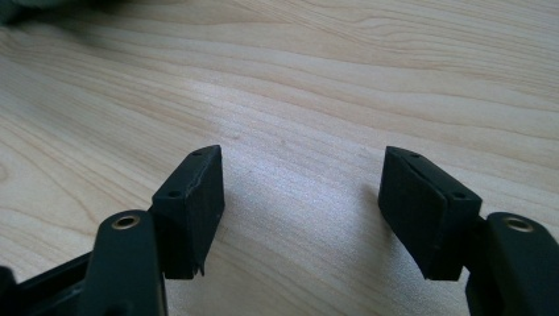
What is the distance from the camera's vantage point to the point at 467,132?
0.123 metres

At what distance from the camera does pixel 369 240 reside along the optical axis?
10.0 cm

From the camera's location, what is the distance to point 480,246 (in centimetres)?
6.3

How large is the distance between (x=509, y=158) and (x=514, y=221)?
7.0 cm

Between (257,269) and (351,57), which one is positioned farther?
(351,57)

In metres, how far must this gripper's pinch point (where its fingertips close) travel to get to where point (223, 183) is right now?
0.030

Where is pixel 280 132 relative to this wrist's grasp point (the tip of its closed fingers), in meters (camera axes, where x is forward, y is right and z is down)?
(0.010, -0.008, -0.017)

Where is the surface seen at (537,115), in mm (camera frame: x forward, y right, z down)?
(128, 116, -19)

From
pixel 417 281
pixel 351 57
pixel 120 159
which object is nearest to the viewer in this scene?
pixel 417 281

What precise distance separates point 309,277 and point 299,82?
3.40 inches

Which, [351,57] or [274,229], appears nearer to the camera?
[274,229]

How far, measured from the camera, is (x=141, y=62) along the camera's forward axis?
0.142 m

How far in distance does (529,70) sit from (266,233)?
0.152 m

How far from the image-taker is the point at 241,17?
16.0cm

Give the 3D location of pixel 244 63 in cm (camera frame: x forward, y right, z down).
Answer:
(14.2, -1.7, -4.7)

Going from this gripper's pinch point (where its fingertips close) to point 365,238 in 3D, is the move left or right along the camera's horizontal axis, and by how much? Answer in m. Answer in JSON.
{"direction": "right", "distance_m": 0.022}

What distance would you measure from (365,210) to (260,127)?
5.5cm

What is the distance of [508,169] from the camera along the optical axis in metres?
0.114

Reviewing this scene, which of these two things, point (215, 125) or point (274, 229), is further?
point (215, 125)

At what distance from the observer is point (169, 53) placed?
0.477 ft

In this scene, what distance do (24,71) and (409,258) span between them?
190mm

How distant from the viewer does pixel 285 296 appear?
9.1cm

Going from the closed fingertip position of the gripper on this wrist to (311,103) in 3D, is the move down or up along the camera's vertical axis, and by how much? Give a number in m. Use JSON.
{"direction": "up", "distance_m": 0.031}

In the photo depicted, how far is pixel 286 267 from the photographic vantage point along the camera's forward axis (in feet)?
0.313

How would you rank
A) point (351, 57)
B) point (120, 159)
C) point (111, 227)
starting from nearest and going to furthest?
point (111, 227), point (120, 159), point (351, 57)

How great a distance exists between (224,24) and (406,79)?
10.0cm

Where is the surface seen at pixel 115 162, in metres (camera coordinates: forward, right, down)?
(0.115, -0.066, 0.002)
